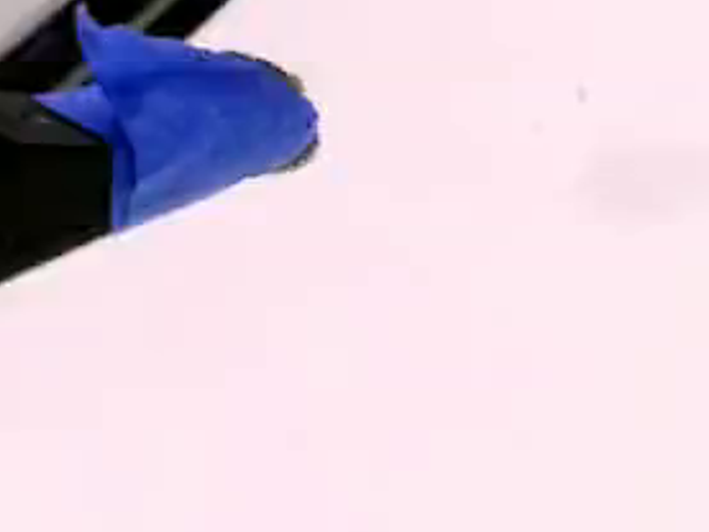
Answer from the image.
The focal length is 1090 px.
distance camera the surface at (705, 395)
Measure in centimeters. 26.8 centimeters
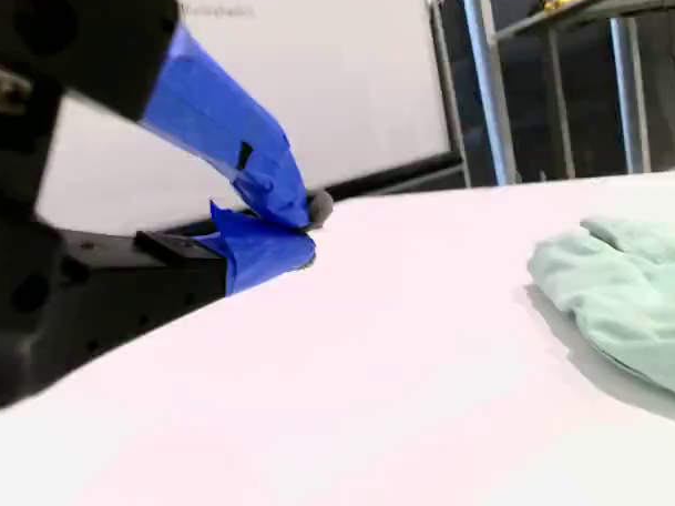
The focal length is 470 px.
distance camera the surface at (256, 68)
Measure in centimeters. 71.0 centimeters
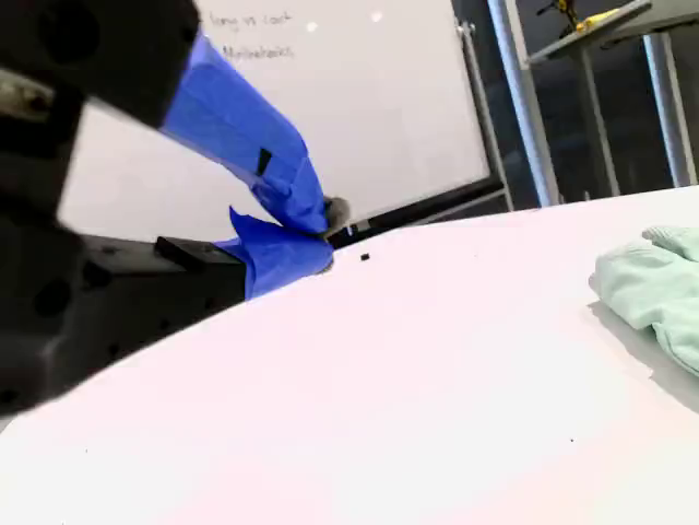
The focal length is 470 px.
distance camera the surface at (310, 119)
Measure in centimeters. 73.3 centimeters
